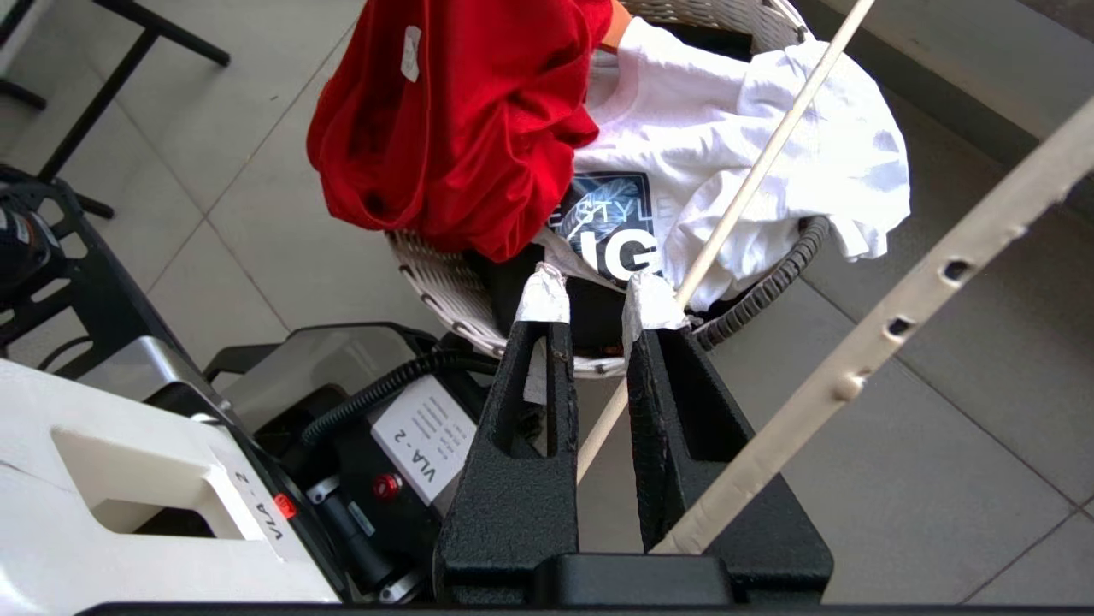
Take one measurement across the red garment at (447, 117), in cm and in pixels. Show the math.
Physical size: about 20.4 cm
Edges: (319, 103), (596, 135)
Apparent size = sqrt((596 - 319)^2 + (135 - 103)^2) = 279 px
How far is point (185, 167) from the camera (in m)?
1.082
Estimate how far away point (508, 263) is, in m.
0.465
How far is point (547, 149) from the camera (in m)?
0.390
